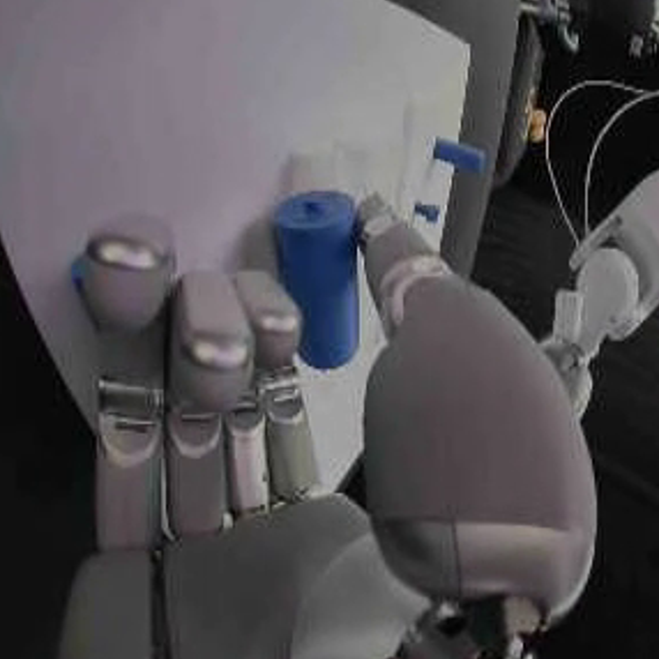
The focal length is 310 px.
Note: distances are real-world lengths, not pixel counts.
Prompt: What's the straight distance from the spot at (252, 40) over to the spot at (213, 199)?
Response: About 5.0 cm, straight-line.

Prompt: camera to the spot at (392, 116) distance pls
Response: Its depth is about 18.3 cm.

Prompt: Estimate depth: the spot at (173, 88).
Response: Its depth is about 7.8 cm.

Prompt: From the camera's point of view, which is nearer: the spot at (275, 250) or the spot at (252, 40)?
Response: Pretty sure it's the spot at (252, 40).

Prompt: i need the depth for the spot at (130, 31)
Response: The camera is 6.0 cm from the spot at (130, 31).

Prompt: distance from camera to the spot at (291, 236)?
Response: About 12.7 cm.

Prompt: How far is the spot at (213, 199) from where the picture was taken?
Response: Close to 10.6 cm.

